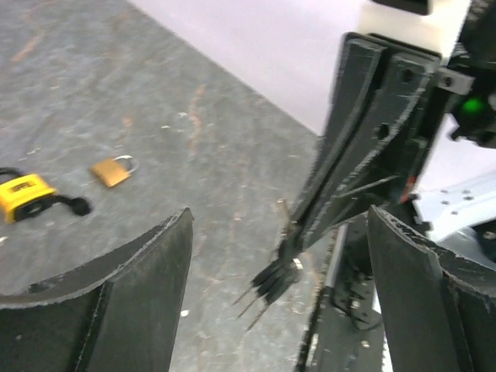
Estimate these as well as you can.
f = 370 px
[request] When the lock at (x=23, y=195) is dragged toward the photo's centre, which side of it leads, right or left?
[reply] Right.
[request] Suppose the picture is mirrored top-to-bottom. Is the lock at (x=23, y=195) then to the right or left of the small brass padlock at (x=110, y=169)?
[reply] Left.
